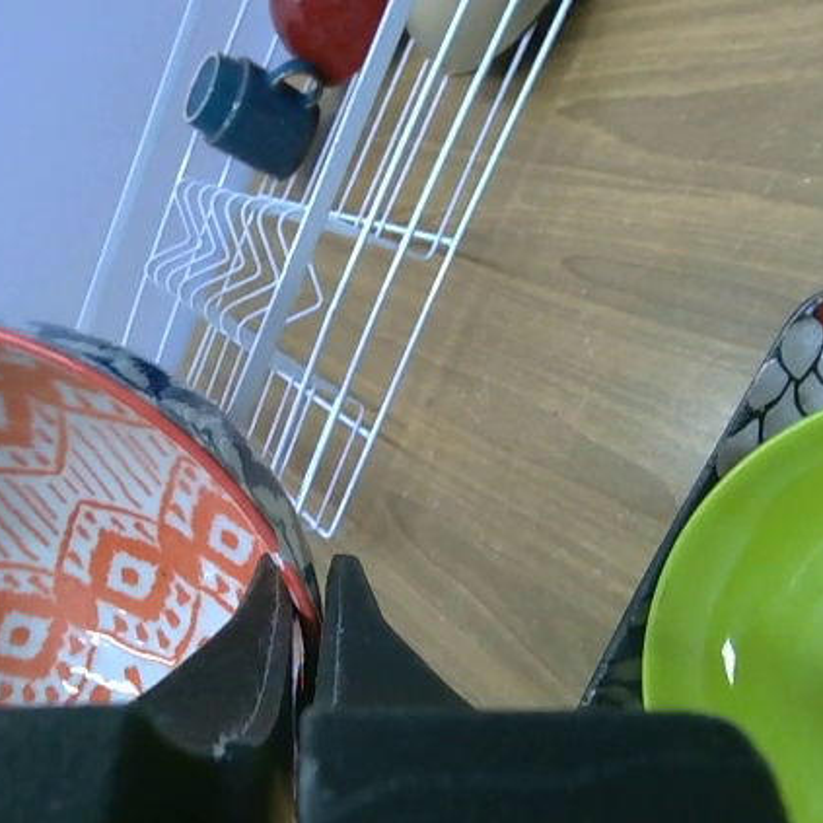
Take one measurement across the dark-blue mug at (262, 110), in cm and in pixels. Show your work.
Physical span ~ 9.2 cm
Endpoints: (190, 86), (316, 128)
Apparent span = sqrt((316 - 190)**2 + (128 - 86)**2) = 133 px
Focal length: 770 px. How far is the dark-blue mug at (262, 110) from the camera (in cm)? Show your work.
Distance from the camera = focal length * physical span / apparent span = 770 * 9.2 / 133 = 53.3 cm
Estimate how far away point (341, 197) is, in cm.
54.4
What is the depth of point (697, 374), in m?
0.295
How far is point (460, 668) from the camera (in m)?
0.361
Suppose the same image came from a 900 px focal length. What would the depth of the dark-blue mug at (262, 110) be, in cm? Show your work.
Distance from the camera = focal length * physical span / apparent span = 900 * 9.2 / 133 = 62.3 cm
